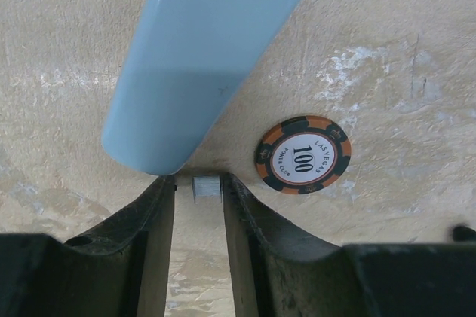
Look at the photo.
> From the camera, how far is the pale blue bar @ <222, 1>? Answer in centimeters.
6.3
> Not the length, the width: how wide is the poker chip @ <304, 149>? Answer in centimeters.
4.0
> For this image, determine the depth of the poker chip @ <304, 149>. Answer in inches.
5.4
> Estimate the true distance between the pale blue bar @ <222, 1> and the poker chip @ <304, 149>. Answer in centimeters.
8.9
